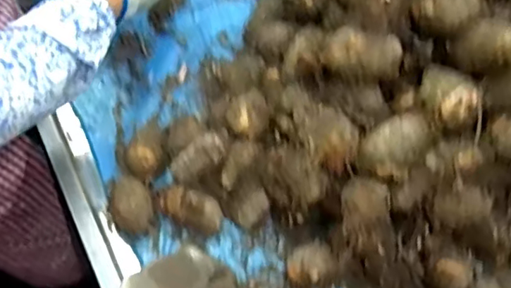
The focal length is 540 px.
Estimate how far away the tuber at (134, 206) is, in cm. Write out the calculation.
Endpoints: (131, 176), (131, 235)
Physical size ≈ 6.0 cm
Size in pixels = 235 - 176 = 59 px
Distance = focal length * physical size / size in pixels = 540 * 6.0 / 59 = 54.9 cm
